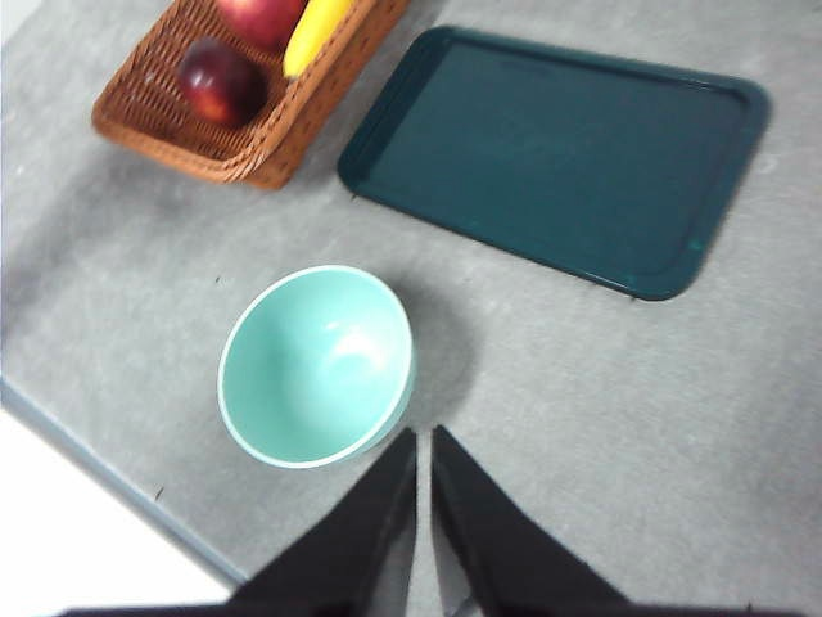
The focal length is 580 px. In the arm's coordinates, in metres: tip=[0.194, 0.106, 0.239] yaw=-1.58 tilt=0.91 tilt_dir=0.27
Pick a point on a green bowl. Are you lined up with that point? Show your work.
Green bowl: pixel (315, 382)
Going straight down, the gripper lands at: (557, 550)
Offset right in the image ≈ -0.141 m
Offset up in the image ≈ 0.101 m
Image right, in the arm's axes = (cos(yaw), sin(yaw)) = (cos(-1.58), sin(-1.58)) = (-0.009, -1.000)
Image up, in the arm's axes = (-sin(yaw), cos(yaw)) = (1.000, -0.009)
Move = offset right × image right + offset up × image up = -0.141 × (-0.009, -1.000) + 0.101 × (1.000, -0.009) = (0.102, 0.140) m
Goal = tip + move = (0.194, 0.106) + (0.102, 0.140) = (0.296, 0.246) m
Distance to move = √(0.102² + 0.140²) = 0.173 m
Lined up (within 0.02 m)? 0.173 ≥ 0.02, so no
